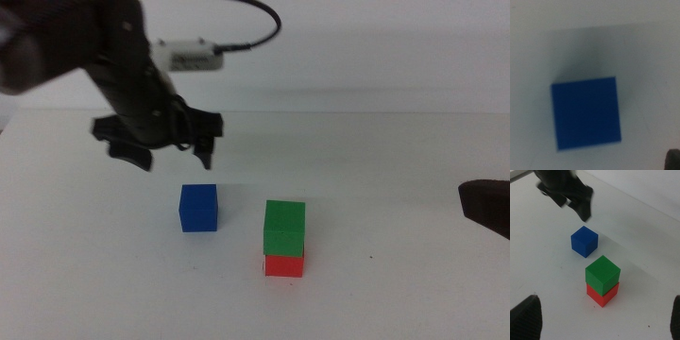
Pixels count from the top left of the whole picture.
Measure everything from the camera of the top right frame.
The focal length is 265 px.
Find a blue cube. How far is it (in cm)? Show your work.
Pixel: (585, 112)
Opposite edges: (582, 80), (589, 146)
Span in the image = sqrt((589 - 582)**2 + (146 - 80)**2) = 66 px
True span ~ 5.0 cm
Distance from the camera = focal length * true span / span in the image = 265 * 5.0 / 66 = 20.1 cm
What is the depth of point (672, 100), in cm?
25.3
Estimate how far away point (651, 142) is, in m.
0.254
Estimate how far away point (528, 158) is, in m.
0.245
